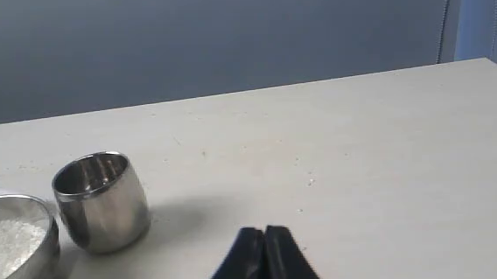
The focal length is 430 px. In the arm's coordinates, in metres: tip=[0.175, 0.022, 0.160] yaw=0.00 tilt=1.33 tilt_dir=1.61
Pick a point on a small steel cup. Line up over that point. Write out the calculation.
Small steel cup: at (102, 202)
Spot straight below the gripper: below the picture
Error right in the picture ≈ -0.159 m
Error up in the picture ≈ 0.196 m
Picture right, in the arm's axes = (cos(yaw), sin(yaw)) = (cos(0.00), sin(0.00)) = (1.000, 0.000)
Picture up, in the arm's axes = (-sin(yaw), cos(yaw)) = (0.000, 1.000)
Move = error right × picture right + error up × picture up = -0.159 × (1.000, 0.000) + 0.196 × (0.000, 1.000) = (-0.159, 0.196) m
Goal = tip + move = (0.175, 0.022) + (-0.159, 0.196) = (0.016, 0.218) m
Distance to move = √((-0.159)² + 0.196²) = 0.252 m
Lined up before the move (within 0.02 m)? 0.252 ≥ 0.02, so no
